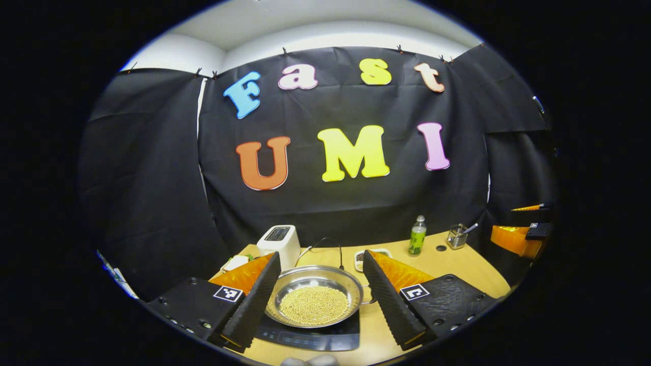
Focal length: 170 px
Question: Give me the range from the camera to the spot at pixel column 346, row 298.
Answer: 352 mm

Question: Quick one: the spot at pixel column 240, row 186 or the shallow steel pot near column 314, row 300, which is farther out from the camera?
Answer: The spot at pixel column 240, row 186

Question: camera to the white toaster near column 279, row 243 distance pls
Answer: 553 mm

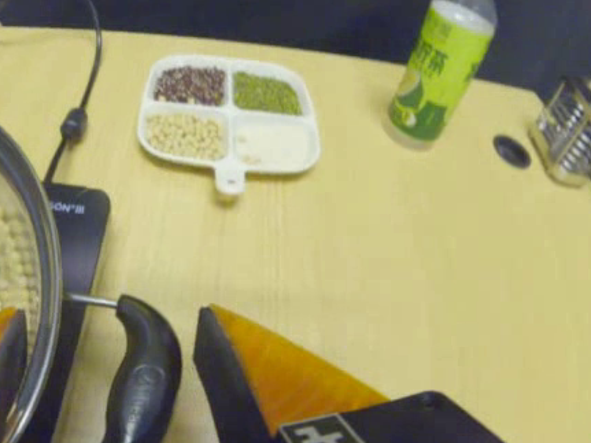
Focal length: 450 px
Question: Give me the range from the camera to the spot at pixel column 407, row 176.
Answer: 411 mm

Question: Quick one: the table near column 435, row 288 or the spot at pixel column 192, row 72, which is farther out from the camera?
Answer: The spot at pixel column 192, row 72

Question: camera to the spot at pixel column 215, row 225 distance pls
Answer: 324 mm

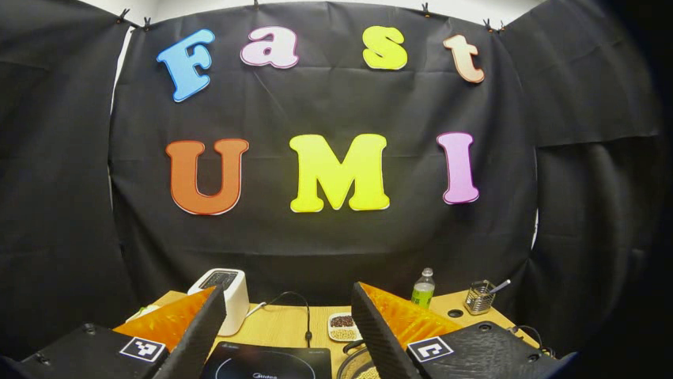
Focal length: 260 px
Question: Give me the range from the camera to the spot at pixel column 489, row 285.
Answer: 650 mm

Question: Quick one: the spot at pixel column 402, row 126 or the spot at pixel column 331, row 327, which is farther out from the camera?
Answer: The spot at pixel column 402, row 126

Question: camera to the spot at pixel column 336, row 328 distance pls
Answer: 622 mm

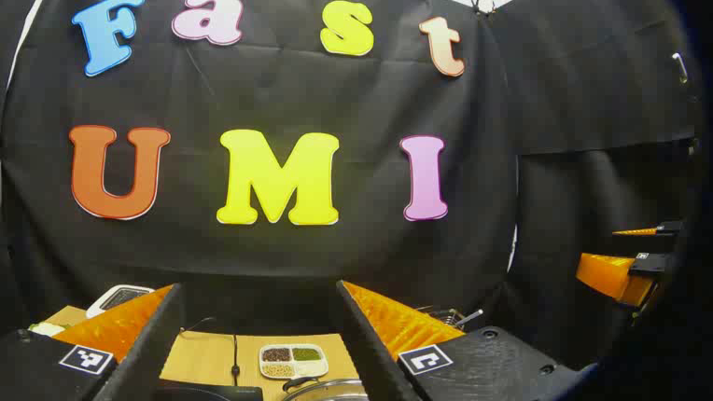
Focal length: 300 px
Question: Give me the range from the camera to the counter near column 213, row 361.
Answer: 562 mm

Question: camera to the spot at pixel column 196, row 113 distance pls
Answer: 679 mm

